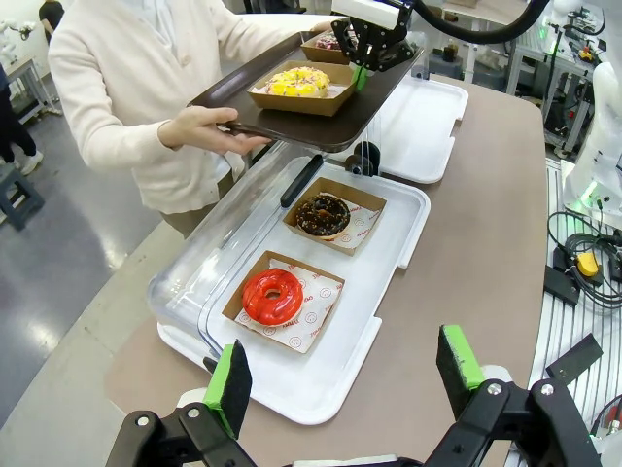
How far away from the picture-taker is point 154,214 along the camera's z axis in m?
1.822

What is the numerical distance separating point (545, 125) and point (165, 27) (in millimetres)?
2775

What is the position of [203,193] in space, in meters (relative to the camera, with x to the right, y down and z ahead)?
(-0.245, -0.104, 0.777)

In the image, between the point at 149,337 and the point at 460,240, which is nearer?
the point at 149,337

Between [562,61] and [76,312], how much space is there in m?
3.126

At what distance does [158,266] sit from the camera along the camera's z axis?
5.188 ft

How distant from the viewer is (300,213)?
23.71 inches

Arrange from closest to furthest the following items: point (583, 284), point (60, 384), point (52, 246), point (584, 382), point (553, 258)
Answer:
1. point (584, 382)
2. point (583, 284)
3. point (553, 258)
4. point (60, 384)
5. point (52, 246)

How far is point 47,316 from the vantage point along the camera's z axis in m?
1.420

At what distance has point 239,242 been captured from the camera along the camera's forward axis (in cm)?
41.7

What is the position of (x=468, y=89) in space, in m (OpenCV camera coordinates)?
(0.478, -0.452, 0.928)

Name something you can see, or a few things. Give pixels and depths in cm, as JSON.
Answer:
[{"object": "person", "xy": [147, 79], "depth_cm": 53.7}]

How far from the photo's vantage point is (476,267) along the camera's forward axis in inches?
21.66

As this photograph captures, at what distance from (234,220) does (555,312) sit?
27.04 inches

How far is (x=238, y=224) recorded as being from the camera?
425 mm

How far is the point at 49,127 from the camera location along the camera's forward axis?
2.732 m

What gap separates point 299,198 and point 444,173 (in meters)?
0.315

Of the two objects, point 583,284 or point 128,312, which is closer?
point 583,284
